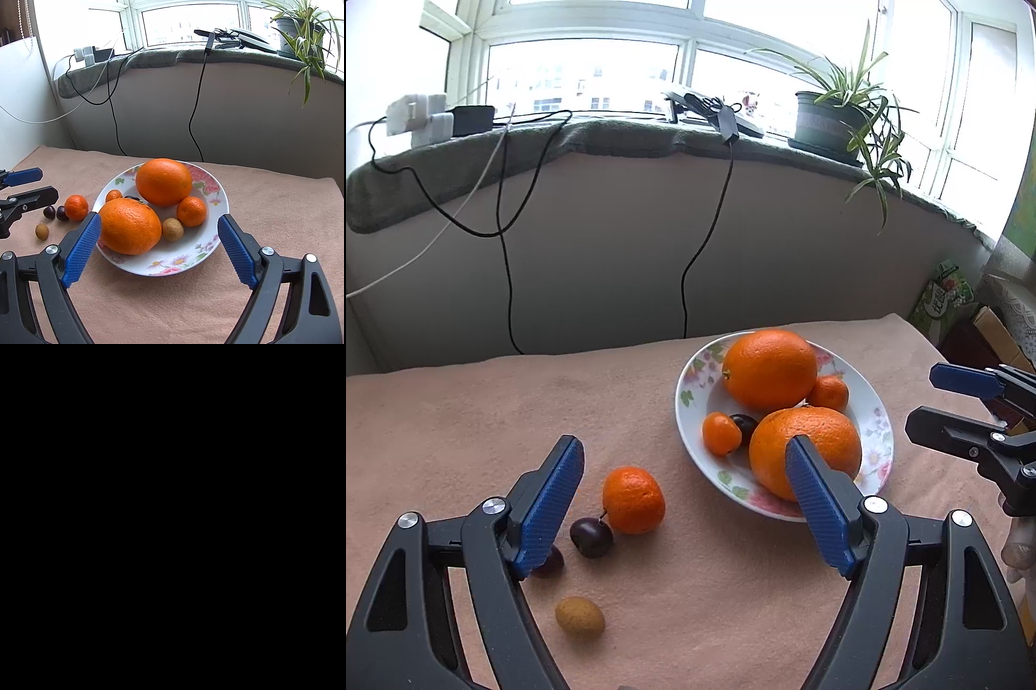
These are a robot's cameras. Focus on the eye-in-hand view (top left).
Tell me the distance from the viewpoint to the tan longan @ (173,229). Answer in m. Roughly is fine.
approx. 0.19 meters

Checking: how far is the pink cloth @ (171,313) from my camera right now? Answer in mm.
approx. 136 millimeters

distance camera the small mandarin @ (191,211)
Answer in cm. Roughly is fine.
approx. 20 centimeters

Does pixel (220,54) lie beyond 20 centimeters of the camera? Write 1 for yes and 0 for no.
1

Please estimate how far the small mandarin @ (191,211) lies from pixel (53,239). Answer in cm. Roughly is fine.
approx. 22 centimeters

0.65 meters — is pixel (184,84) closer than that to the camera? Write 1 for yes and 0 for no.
1

